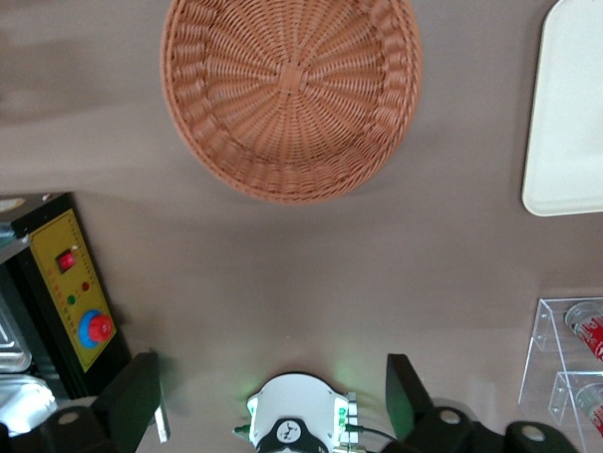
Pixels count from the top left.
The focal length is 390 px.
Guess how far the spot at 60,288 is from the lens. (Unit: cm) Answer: Roughly 54.3 centimeters.
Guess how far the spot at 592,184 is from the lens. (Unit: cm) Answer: Roughly 50.8 centimeters.
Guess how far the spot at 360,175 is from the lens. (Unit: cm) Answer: Roughly 47.2 centimeters.
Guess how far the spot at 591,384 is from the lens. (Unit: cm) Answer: Roughly 57.8 centimeters.
